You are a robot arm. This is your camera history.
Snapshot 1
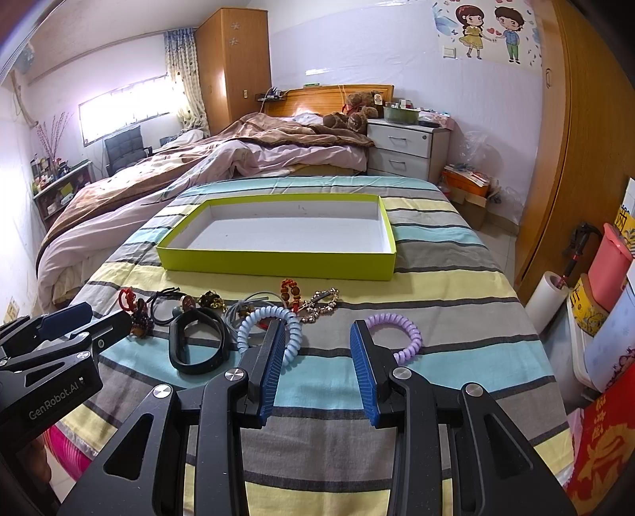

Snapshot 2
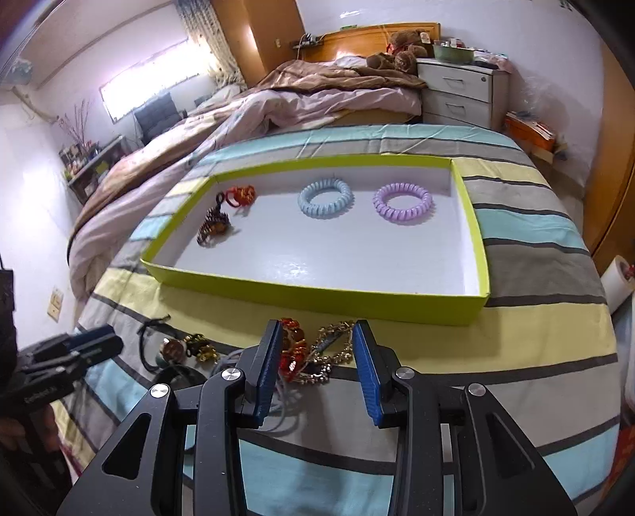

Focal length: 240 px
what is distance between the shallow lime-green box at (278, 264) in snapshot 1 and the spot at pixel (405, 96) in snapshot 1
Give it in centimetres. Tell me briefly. Roughly 178.5 centimetres.
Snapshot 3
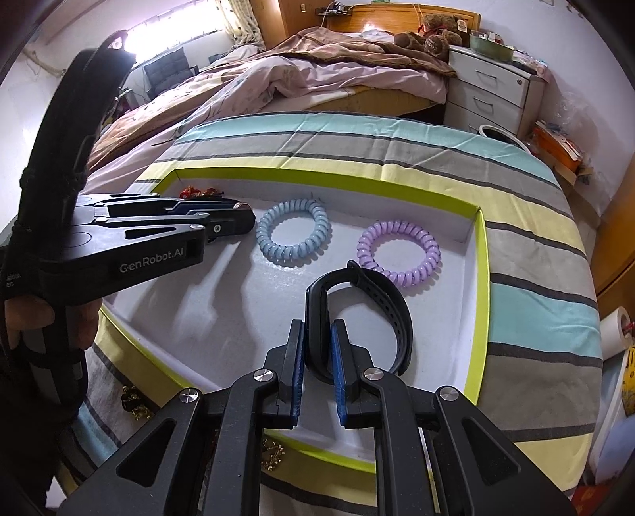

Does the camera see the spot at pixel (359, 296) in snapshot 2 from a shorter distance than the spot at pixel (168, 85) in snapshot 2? Yes
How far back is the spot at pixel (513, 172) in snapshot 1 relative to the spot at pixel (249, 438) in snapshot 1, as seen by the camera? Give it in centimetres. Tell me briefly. 95.9 centimetres more distance.
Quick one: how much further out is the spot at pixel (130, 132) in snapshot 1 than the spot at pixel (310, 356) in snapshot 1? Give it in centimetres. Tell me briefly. 159.2 centimetres.
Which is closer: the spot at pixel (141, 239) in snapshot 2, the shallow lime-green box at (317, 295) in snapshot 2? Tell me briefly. That's the shallow lime-green box at (317, 295) in snapshot 2.
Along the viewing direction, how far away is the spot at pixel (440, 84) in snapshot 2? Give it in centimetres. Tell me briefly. It's roughly 79.6 centimetres from the lens.
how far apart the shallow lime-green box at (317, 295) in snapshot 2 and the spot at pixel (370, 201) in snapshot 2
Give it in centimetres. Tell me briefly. Just about 12.1 centimetres.
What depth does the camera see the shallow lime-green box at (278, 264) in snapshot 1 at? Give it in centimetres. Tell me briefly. Close to 24.2 centimetres.
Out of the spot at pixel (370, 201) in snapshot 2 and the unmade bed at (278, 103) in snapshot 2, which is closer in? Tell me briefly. The spot at pixel (370, 201) in snapshot 2.
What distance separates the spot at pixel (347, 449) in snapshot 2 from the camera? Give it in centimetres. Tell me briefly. Roughly 10.0 centimetres.
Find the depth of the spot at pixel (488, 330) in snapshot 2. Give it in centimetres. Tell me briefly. 11.9 centimetres or so.
